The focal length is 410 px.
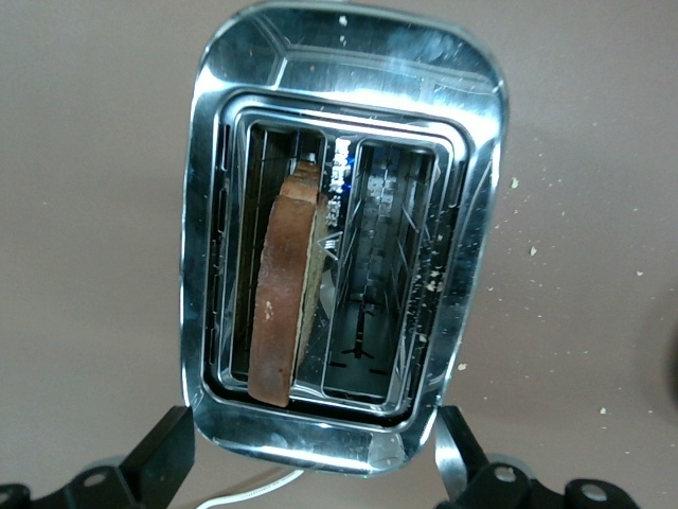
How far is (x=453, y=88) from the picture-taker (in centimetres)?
17.9

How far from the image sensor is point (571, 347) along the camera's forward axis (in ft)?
1.310

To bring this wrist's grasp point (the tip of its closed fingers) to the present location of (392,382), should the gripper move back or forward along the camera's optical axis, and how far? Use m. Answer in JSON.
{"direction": "forward", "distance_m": 0.060}

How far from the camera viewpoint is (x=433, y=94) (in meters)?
0.180

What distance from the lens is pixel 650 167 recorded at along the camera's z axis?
1.153 ft

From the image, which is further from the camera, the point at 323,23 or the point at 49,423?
the point at 49,423

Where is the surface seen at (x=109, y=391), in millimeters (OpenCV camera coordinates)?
(-259, 148, 452)

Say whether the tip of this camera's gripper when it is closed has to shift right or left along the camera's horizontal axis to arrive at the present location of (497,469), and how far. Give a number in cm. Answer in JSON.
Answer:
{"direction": "right", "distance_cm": 5.1}

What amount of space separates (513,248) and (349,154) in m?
0.246

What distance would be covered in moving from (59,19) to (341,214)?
344 millimetres

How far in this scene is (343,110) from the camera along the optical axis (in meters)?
0.184

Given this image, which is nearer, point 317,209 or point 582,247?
point 317,209

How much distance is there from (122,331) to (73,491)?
0.372 m

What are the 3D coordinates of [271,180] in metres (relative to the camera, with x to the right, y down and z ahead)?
(-0.036, -0.040, 0.211)

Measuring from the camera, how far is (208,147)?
0.634ft

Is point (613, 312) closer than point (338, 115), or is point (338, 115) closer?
point (338, 115)

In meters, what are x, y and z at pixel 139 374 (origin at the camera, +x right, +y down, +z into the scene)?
(-0.221, 0.126, 0.443)

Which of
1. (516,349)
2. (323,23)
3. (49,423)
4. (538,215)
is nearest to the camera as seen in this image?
(323,23)

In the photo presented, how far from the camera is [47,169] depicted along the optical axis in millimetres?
390

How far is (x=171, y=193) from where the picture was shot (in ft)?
1.270

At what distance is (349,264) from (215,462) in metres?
0.362

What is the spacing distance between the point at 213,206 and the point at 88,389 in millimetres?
377

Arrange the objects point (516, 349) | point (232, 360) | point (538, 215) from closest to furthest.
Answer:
point (232, 360), point (538, 215), point (516, 349)

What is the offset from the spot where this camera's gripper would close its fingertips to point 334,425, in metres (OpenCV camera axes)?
(0.006, 0.031, 0.065)

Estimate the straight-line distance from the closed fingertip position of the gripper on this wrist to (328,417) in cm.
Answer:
7.0

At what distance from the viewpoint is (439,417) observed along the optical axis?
5.76 inches

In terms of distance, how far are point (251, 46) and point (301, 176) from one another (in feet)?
0.202
